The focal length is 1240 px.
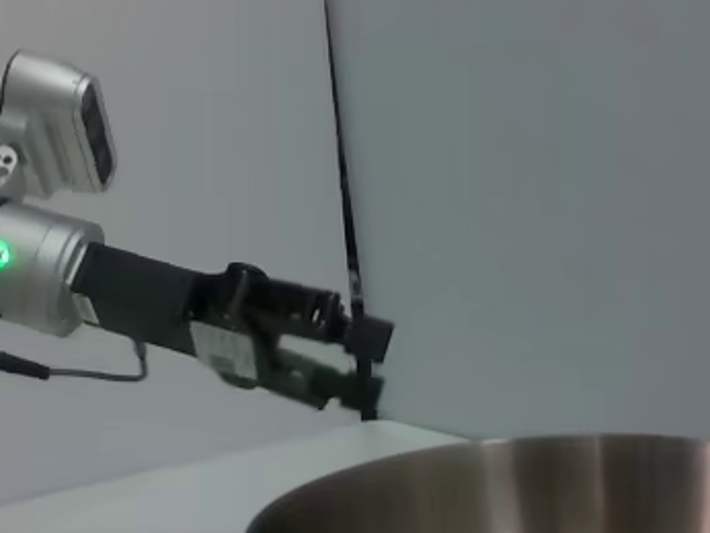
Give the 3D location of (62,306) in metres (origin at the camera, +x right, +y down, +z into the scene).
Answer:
(-0.136, 0.019, 0.573)

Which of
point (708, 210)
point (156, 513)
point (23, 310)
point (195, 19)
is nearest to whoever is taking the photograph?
point (23, 310)

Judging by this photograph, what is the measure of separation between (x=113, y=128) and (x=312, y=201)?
183 millimetres

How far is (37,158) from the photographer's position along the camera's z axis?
624 millimetres

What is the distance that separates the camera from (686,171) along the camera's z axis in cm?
72.8

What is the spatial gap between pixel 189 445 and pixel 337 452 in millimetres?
116

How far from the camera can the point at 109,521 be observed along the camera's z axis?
822 mm

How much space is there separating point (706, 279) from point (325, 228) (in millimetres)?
383

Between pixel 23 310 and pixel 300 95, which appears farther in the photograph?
pixel 300 95

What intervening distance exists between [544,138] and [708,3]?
6.33 inches

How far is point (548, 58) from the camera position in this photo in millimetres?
813

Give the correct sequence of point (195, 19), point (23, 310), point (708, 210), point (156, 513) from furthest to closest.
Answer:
1. point (195, 19)
2. point (156, 513)
3. point (708, 210)
4. point (23, 310)

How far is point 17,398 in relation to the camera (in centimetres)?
89.2

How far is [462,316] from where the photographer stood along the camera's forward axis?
3.081 feet

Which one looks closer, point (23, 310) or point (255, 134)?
point (23, 310)

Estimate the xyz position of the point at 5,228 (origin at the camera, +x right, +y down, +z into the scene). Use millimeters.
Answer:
(-163, -18, 574)

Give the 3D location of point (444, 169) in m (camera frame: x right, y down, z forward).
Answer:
(0.067, -0.073, 0.932)

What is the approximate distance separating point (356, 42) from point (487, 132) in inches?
7.06

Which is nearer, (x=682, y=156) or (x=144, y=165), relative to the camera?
(x=682, y=156)

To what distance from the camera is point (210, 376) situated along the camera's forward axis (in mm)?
975

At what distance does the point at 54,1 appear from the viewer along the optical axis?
899 millimetres

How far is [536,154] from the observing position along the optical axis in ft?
2.75

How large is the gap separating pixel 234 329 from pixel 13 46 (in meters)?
0.42
